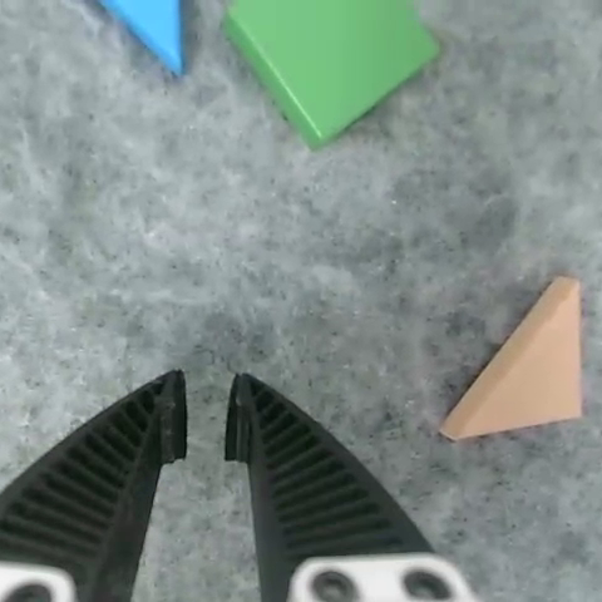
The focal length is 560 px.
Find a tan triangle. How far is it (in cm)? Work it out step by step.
Pixel: (523, 369)
Edge pixels: (499, 348), (581, 412)
Apparent span = sqrt((581 - 499)**2 + (412 - 348)**2) = 104 px
Real span ~ 2.5 cm
Distance = focal length * real span / apparent span = 560 * 2.5 / 104 = 13.5 cm
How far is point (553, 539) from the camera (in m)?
0.150
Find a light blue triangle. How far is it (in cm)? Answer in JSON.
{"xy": [152, 19], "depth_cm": 12.0}
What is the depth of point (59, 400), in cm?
13.3
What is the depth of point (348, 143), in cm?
13.5
